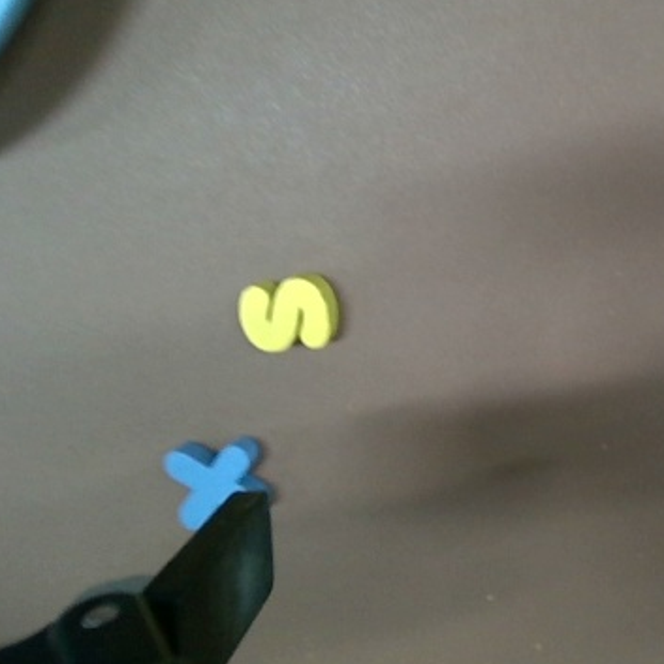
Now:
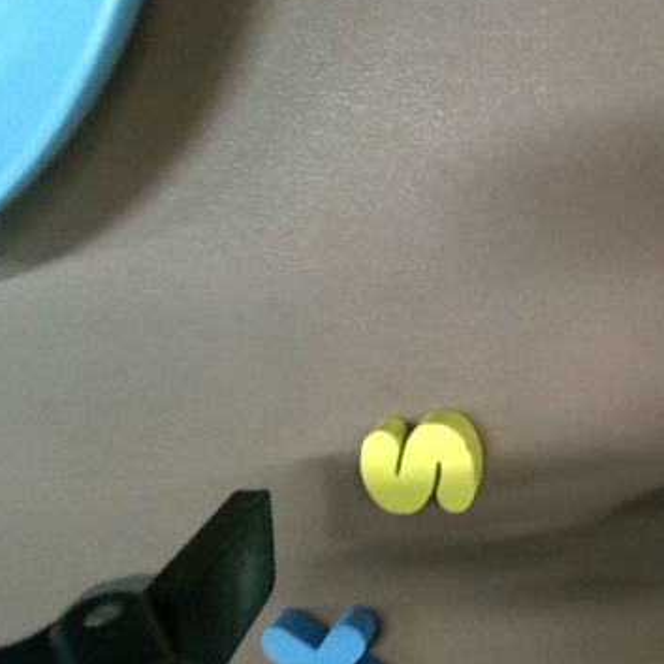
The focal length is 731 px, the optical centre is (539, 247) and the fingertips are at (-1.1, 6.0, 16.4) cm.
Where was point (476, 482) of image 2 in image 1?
[333, 325]
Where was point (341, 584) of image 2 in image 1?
[225, 412]
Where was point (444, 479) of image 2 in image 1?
[305, 322]
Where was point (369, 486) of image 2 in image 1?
[246, 329]
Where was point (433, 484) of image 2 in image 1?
[297, 326]
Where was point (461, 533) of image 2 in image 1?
[323, 369]
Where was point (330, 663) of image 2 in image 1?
[220, 478]
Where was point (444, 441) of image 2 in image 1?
[305, 292]
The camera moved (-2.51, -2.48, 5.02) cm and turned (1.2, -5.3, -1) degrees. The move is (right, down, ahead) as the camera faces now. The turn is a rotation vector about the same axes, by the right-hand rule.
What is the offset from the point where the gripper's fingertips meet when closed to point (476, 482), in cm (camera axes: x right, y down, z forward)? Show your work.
In image 1: (333, 325)
Lens distortion: small
With the camera's turn undone = (333, 325) rotated by (-1.2, 5.3, 1) degrees = (403, 336)
Shift in y = 336 − 482 = -146 px
Pixels from centre = 336 − 247 = 89 px
Depth = (focal length × move down − pixels from centre × move ahead) ÷ shift = (731 × (-2.48) − 89 × 5.02) ÷ (-146) = (-1812.88 − 446.78) ÷ (-146) = -2259.66 ÷ (-146) = 15.5 cm
Right of the camera = (x − centre x) × depth ÷ focal length = (476 − 539) × 15.5 ÷ 731 = -1.3 cm
Down from the camera = (y − centre y) × depth ÷ focal length = (482 − 247) × 15.5 ÷ 731 = 5.0 cm
Offset = (right, down, depth) − fingertips = (-1.3, 5.0, 15.5) − (-1.1, 6.0, 16.4) = (-0.2, -1.0, -0.9) cm
If I closed now, would that point be between the fingertips? maybe
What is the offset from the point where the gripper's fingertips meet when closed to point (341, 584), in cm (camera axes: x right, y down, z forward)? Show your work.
In image 1: (225, 412)
Lens distortion: small
With the camera's turn undone = (225, 412) rotated by (-1.2, 5.3, 1) degrees = (298, 417)
Shift in y = 417 − 584 = -167 px
Pixels from centre = 417 − 247 = 170 px
Depth = (focal length × move down − pixels from centre × move ahead) ÷ shift = (731 × (-2.48) − 170 × 5.02) ÷ (-167) = (-1812.88 − 853.4) ÷ (-167) = -2666.28 ÷ (-167) = 16.0 cm
Right of the camera = (x − centre x) × depth ÷ focal length = (341 − 539) × 16.0 ÷ 731 = -4.3 cm
Down from the camera = (y − centre y) × depth ÷ focal length = (584 − 247) × 16.0 ÷ 731 = 7.4 cm
Offset = (right, down, depth) − fingertips = (-4.3, 7.4, 16.0) − (-1.1, 6.0, 16.4) = (-3.2, 1.4, -0.4) cm
If I closed now, would that point be between the fingertips? maybe
